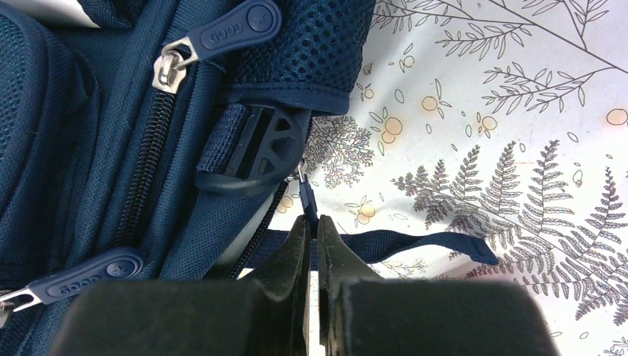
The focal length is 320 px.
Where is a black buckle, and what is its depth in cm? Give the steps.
Location: (266, 155)
Edge pixels: (228, 195), (288, 114)
Size in the image = √((288 − 228)² + (195 − 114)²) = 101 px
True size ≈ 3.6 cm
Depth = focal length × true size ÷ size in the image = 320 × 3.6 ÷ 101 = 11.4 cm
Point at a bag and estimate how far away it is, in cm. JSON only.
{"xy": [155, 122], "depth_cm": 10.5}
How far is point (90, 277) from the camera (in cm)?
10.4
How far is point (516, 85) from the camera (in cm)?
16.6
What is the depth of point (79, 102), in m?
0.10
